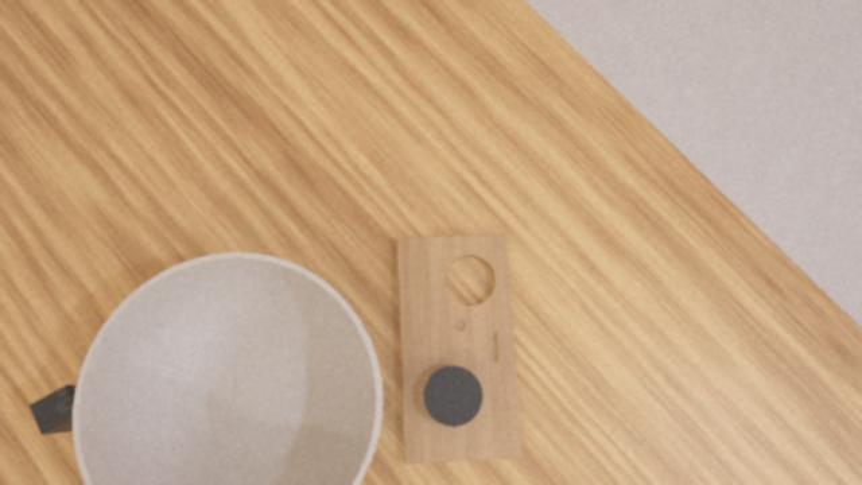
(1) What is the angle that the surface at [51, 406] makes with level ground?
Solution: 0 degrees
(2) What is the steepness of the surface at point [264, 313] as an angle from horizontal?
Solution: 43 degrees
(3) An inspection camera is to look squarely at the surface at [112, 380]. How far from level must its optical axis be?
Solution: 13 degrees
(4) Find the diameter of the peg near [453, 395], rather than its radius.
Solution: 4 centimetres
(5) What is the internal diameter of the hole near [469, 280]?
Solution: 3 centimetres
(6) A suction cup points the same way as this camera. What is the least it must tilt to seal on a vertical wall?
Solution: 77 degrees
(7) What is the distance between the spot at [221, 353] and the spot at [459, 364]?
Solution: 15 centimetres
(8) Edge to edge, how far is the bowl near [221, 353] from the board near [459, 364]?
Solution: 3 centimetres
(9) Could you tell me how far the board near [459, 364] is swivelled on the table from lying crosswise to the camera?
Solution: 87 degrees
